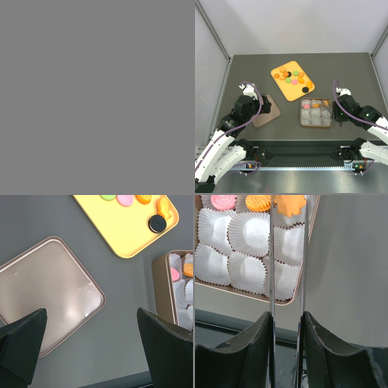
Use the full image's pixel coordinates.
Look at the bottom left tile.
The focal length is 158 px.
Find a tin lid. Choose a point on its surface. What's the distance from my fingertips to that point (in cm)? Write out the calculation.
Where the fingertips would meet: pixel (91, 311), depth: about 14.9 cm
Tin lid: pixel (40, 295), depth: about 31.7 cm
Ahead = object depth - fingertip depth = 31.7 - 14.9 = 16.8 cm
Right of the fingertips: about -10.2 cm
Down from the fingertips: about -1.1 cm
Straight-line distance = sqrt(ahead^2 + right^2 + down^2) = sqrt(16.8^2 + (-10.2)^2 + (-1.1)^2) = 19.7 cm
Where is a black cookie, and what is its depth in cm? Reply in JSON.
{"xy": [157, 223], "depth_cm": 38.9}
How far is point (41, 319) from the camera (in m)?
0.135
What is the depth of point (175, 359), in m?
0.079
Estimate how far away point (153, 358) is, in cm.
10.8
